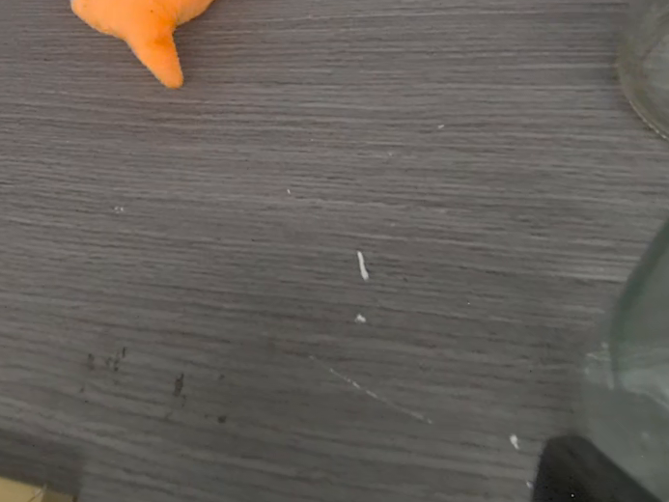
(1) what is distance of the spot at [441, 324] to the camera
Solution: From where the picture was taken, the spot at [441, 324] is about 23.5 centimeters away.
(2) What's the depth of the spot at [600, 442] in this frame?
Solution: The estimated depth of the spot at [600, 442] from the camera is 21.9 centimeters.
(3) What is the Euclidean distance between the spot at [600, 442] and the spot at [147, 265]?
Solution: The real-world distance between the spot at [600, 442] and the spot at [147, 265] is approximately 15.6 centimeters.
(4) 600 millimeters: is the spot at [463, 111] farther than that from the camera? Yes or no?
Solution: no
